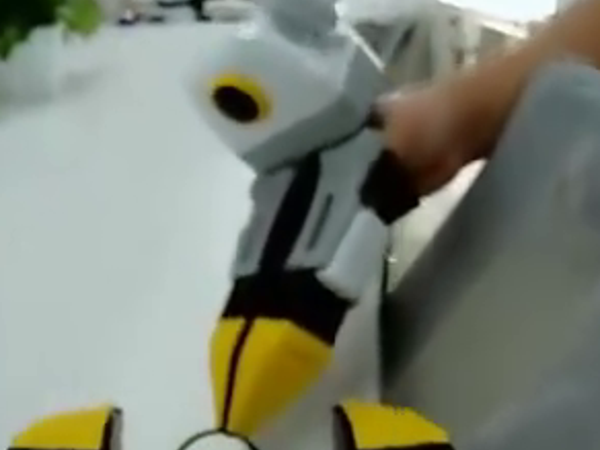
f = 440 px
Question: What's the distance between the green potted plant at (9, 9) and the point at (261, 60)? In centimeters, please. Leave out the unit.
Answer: 65

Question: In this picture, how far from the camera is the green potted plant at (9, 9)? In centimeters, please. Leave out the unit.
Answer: 54

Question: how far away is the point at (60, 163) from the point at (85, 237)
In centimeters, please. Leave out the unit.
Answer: 17

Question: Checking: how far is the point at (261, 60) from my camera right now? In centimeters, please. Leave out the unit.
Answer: 17

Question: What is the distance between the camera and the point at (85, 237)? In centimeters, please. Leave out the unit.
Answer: 32

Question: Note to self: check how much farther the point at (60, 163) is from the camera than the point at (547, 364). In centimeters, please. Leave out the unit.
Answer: 27

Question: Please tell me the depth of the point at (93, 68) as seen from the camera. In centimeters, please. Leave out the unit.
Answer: 87

